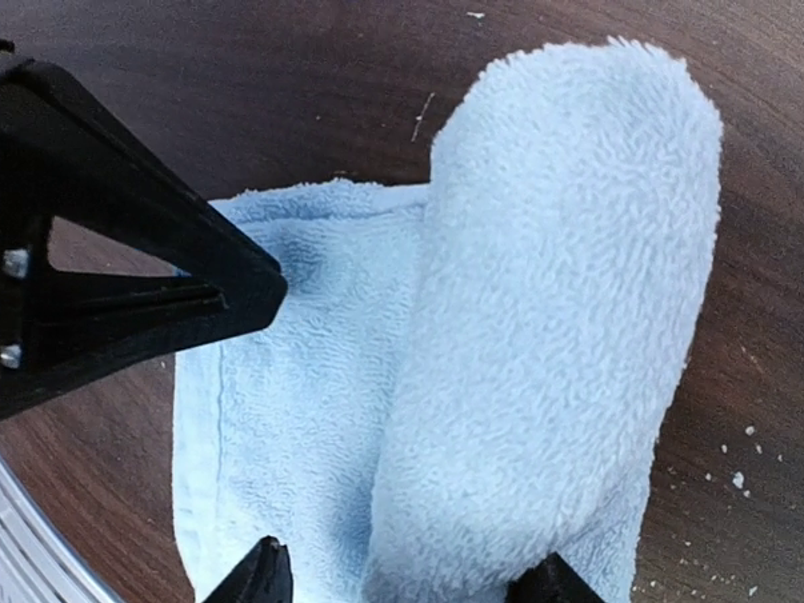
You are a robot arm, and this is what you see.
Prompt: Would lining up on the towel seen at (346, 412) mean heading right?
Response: nope

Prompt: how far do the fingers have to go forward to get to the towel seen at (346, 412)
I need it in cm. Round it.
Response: 4 cm.

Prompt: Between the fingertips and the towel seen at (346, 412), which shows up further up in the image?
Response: The towel seen at (346, 412).

